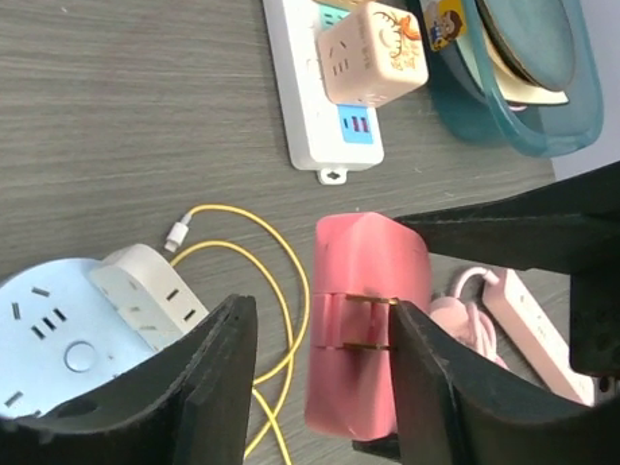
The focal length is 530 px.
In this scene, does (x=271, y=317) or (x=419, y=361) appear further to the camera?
(x=271, y=317)

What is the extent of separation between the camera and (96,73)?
0.331 m

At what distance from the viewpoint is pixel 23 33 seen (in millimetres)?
309

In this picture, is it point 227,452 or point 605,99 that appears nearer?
point 227,452

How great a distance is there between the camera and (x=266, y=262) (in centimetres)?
38.0

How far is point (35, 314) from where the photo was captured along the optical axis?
25.6cm

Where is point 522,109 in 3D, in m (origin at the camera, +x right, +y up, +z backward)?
(0.230, 0.133, -0.564)

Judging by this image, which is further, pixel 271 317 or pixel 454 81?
pixel 454 81

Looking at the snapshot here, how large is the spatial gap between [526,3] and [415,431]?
2.001 ft

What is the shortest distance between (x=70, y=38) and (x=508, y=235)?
0.936 ft

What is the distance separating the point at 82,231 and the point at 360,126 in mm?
222

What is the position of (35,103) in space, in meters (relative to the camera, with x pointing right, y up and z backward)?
(-0.155, 0.073, -0.306)

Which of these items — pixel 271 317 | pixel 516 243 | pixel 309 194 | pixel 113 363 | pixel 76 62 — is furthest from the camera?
pixel 309 194

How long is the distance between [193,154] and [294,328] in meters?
0.141

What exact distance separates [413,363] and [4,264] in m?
0.251

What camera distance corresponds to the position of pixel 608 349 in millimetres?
175

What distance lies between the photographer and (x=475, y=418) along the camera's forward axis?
2.54 inches

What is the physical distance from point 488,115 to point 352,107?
177 millimetres

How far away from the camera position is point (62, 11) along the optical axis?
32.5 cm

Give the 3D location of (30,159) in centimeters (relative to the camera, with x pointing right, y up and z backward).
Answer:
(-15.4, 4.0, -29.8)

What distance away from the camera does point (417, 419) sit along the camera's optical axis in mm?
100

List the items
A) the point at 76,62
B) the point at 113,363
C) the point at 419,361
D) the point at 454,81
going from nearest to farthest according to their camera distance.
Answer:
the point at 419,361
the point at 113,363
the point at 76,62
the point at 454,81

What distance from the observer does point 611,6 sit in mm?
646
